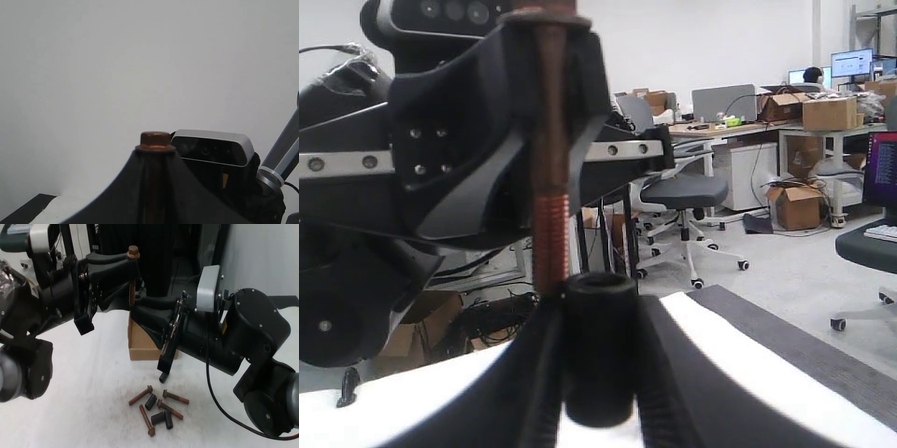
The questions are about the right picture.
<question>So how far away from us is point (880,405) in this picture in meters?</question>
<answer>0.48</answer>
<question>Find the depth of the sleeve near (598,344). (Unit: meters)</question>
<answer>0.10</answer>
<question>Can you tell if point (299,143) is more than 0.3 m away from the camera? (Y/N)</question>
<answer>N.</answer>
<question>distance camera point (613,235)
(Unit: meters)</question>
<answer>2.72</answer>
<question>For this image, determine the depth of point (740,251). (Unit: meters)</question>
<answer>3.01</answer>
